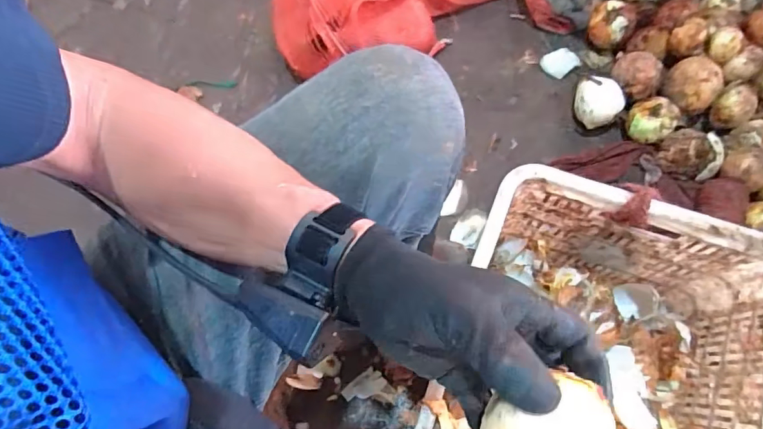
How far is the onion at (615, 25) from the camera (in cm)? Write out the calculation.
Endpoints: (612, 0), (612, 52)
Real size: about 10.1 cm
Size in the image = 52 - 0 = 52 px
Focal length: about 460 px
Depth = focal length * real size / size in the image = 460 * 10.1 / 52 = 89.3 cm
